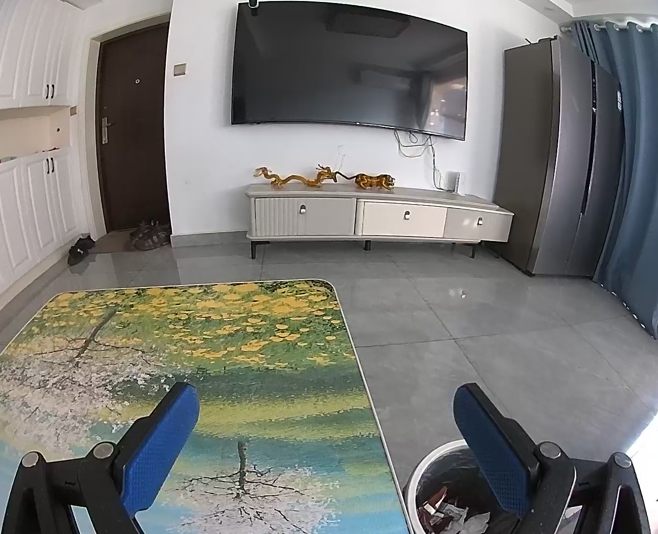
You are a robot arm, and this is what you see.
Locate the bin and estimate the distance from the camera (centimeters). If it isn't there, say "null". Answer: <413, 478>, 36.8 cm
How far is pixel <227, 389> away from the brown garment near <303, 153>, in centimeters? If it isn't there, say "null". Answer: null
